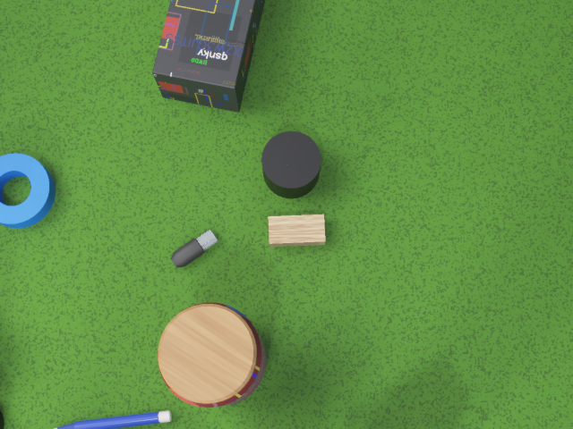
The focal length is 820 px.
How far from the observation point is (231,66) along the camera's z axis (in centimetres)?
69.4

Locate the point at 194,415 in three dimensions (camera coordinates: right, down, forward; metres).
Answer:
(-0.077, 0.170, 0.693)

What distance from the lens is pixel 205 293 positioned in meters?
0.715

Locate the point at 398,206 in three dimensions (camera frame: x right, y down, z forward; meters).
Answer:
(0.100, -0.007, 0.731)

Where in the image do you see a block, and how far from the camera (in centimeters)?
[296, 231], 71.0 centimeters

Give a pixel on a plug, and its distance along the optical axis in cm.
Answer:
(193, 249), 71.0 cm

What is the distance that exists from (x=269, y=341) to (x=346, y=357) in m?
0.067

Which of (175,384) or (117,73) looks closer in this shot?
(175,384)

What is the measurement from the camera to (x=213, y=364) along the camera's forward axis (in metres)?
0.559

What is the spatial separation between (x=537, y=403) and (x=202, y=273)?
30.7cm

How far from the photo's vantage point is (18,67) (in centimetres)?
76.1

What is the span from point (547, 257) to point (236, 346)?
31.2 centimetres

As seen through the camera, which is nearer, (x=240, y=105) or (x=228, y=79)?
(x=228, y=79)

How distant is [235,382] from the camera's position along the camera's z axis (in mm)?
556

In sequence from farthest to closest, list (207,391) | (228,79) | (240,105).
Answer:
1. (240,105)
2. (228,79)
3. (207,391)

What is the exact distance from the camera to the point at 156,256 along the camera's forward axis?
2.369 ft

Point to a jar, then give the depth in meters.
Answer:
[211,356], 0.560 meters

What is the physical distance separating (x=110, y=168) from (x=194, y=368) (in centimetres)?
25.2

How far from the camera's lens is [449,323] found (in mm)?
709

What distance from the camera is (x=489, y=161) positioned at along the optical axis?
74.0 centimetres
